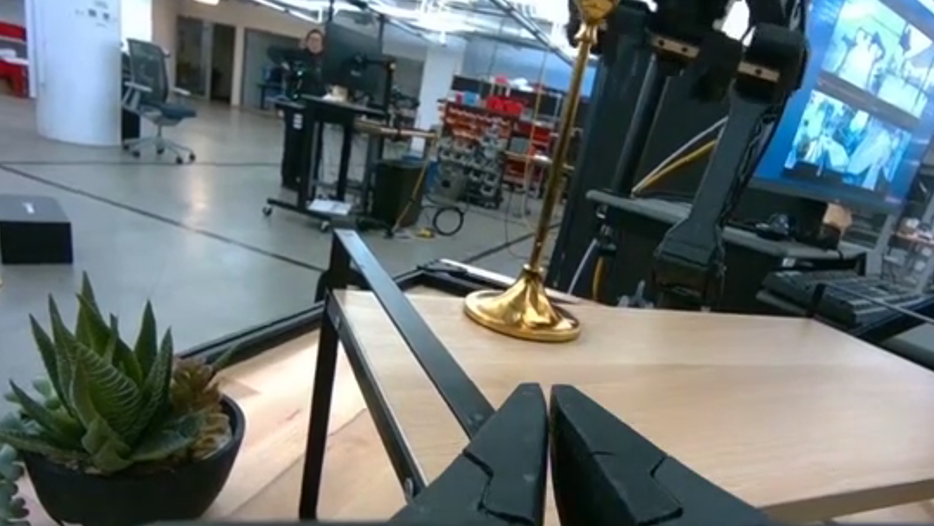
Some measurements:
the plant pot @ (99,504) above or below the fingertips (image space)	below
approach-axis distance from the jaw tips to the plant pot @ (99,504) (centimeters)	14.0
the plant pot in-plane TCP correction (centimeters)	21.9 to the left and 13.9 down
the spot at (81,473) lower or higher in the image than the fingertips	lower
